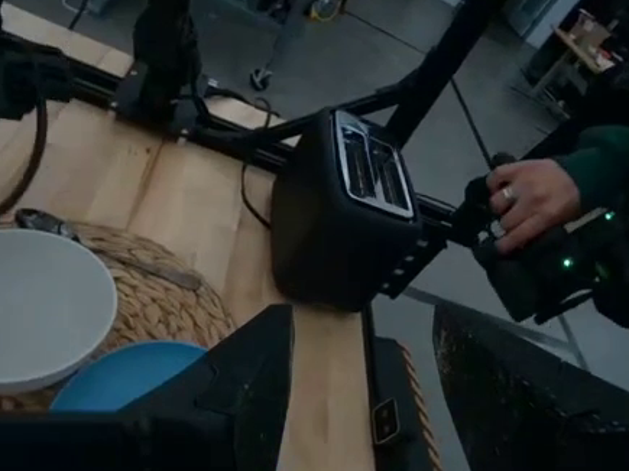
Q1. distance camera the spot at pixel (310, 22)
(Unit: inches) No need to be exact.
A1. 156 inches

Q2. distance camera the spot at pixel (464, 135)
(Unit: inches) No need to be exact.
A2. 151 inches

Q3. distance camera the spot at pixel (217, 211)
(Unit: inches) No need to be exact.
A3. 27 inches

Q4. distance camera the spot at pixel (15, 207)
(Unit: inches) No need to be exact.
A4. 21 inches

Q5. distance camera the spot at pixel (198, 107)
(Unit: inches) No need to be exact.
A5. 30 inches

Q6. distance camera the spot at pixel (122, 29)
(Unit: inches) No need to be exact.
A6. 102 inches

